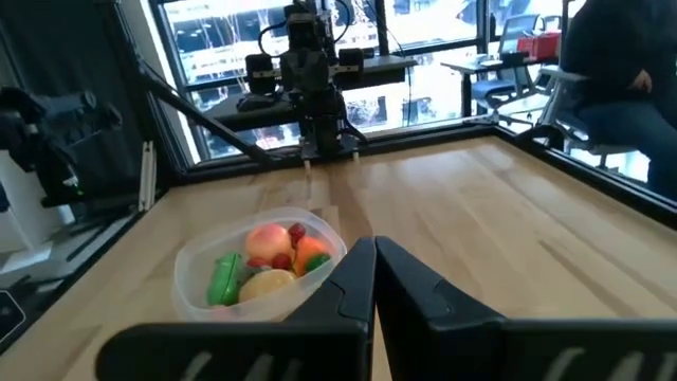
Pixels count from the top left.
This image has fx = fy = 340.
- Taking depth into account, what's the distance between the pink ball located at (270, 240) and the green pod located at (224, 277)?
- approx. 65 millimeters
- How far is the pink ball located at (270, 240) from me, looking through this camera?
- approx. 399 millimeters
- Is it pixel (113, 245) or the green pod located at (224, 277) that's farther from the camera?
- pixel (113, 245)
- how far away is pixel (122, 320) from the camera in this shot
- approx. 370 millimeters
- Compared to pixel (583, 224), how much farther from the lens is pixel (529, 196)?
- approx. 82 millimeters
